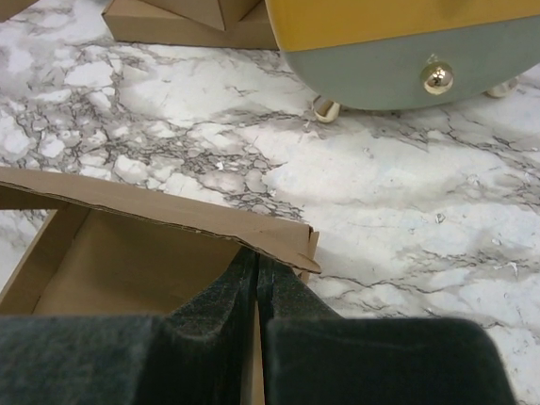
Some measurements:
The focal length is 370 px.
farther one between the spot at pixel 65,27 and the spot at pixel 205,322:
spot at pixel 65,27
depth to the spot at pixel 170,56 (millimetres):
404
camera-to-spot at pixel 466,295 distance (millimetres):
250
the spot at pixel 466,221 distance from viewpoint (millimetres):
274
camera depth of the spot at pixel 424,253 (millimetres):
267
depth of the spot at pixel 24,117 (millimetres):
388
